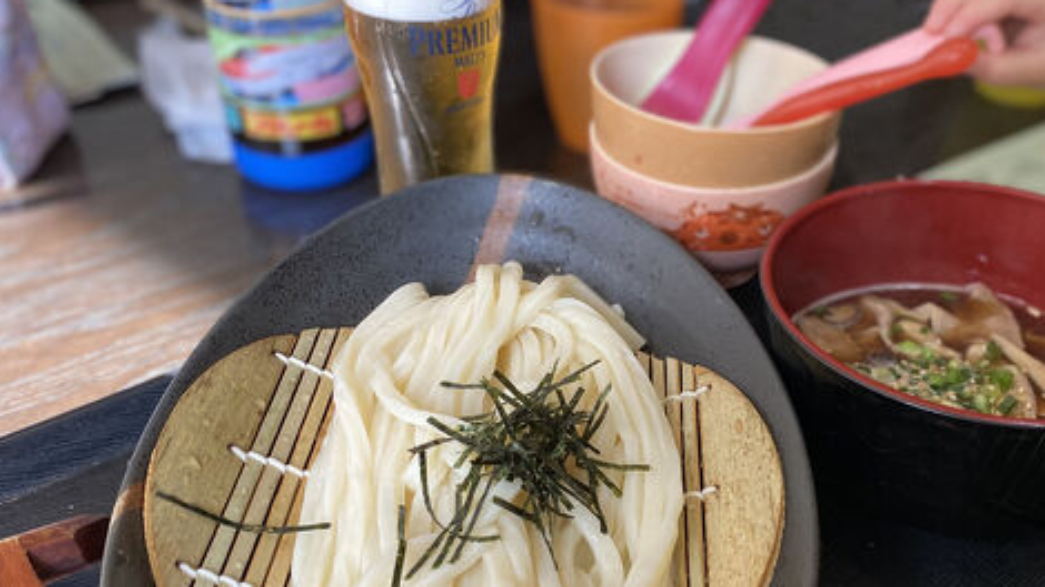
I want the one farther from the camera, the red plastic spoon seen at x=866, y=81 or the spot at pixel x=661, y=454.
the red plastic spoon seen at x=866, y=81
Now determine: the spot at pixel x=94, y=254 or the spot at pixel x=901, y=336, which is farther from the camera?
the spot at pixel x=94, y=254
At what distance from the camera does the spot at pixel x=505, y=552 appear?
38.1 cm
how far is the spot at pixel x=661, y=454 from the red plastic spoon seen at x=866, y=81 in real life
18.6 cm
